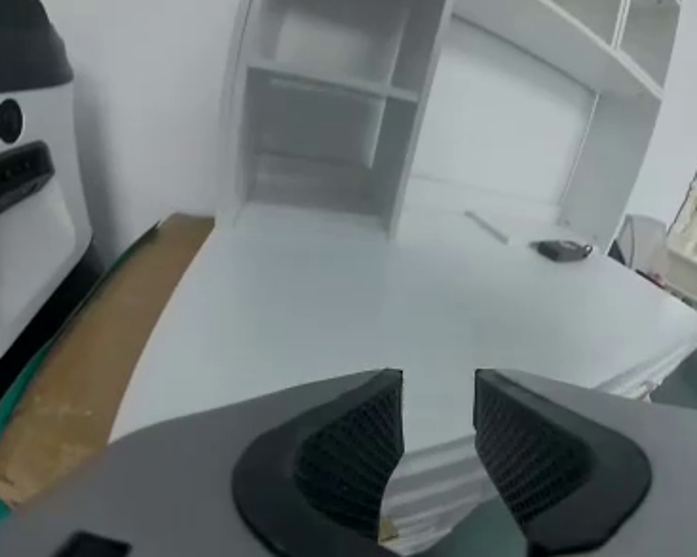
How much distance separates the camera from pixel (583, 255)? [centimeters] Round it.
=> 56
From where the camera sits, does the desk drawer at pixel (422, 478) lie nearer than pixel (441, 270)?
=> Yes.
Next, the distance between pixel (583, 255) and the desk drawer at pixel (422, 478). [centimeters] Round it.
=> 68
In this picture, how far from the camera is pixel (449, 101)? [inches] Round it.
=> 23
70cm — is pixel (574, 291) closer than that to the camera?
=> Yes.
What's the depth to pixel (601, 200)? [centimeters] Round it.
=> 63
